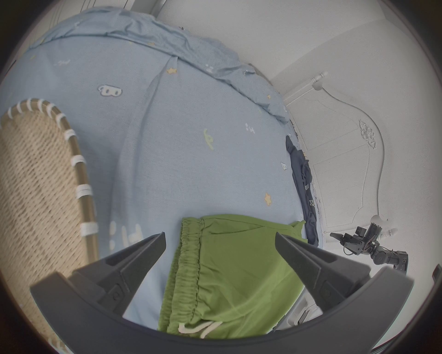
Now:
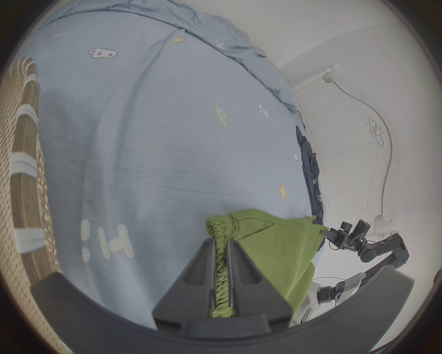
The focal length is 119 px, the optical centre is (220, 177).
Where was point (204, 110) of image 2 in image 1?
[194, 138]
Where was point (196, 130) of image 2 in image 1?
[188, 155]
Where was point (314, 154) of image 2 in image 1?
[307, 161]
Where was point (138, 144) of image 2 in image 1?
[147, 170]
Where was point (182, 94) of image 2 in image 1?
[176, 126]
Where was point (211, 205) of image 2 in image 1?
[200, 212]
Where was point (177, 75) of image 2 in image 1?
[172, 109]
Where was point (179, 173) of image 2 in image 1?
[176, 189]
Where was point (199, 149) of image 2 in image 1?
[190, 170]
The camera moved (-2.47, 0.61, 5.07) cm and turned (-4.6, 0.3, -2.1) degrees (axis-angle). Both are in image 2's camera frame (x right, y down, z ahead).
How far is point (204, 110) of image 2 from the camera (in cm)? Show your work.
In image 1: (194, 138)
Lens distortion: too large to triangulate
Depth by eye ≈ 16.9 cm
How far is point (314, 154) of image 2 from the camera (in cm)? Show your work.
In image 1: (307, 161)
Lens distortion: too large to triangulate
Depth by eye ≈ 66.5 cm
